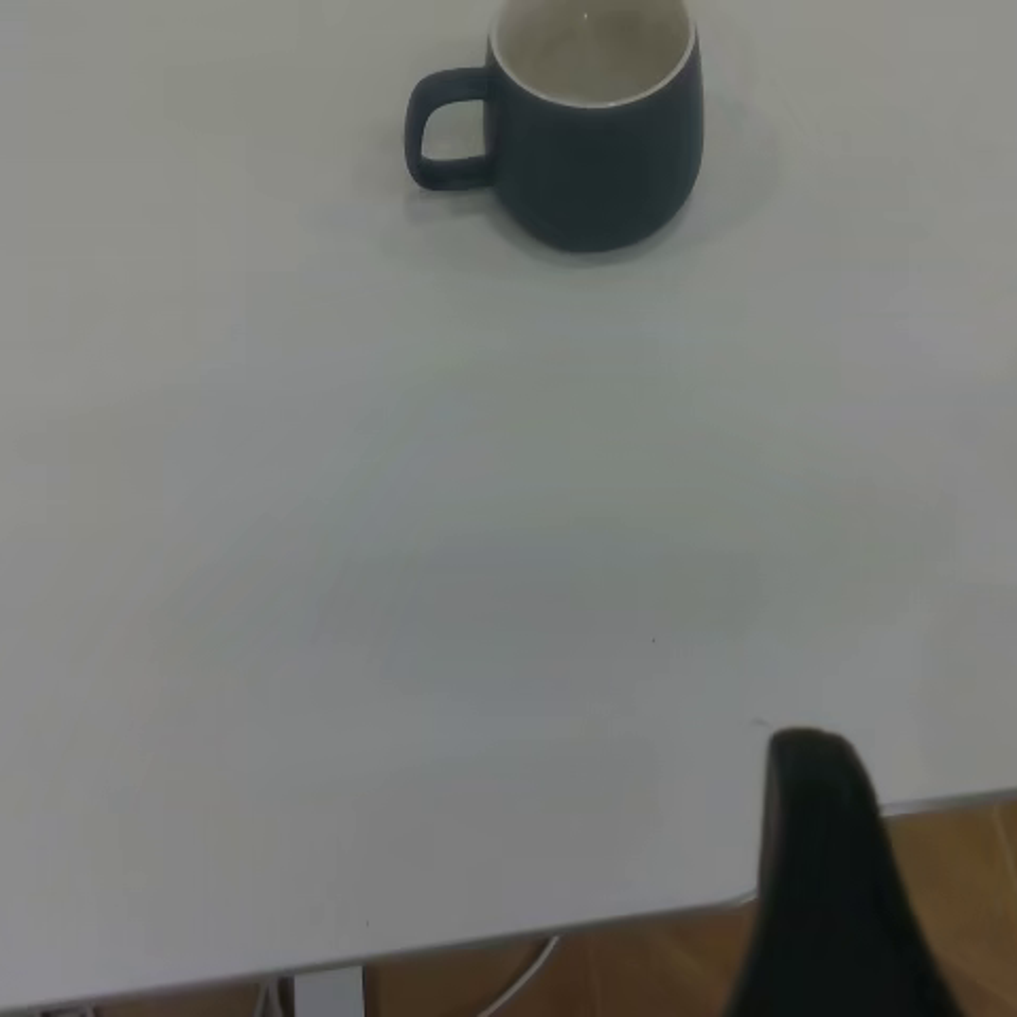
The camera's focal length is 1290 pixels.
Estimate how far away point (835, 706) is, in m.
0.49
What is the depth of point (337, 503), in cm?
52.9
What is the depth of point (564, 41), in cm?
56.1
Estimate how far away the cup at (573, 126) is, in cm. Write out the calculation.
Actual span ~ 12.5 cm
Edges: (405, 126), (702, 126)
Apparent span = 702 - 405 = 297 px
Depth = focal length * actual span / apparent span = 1290 * 12.5 / 297 = 54.3 cm
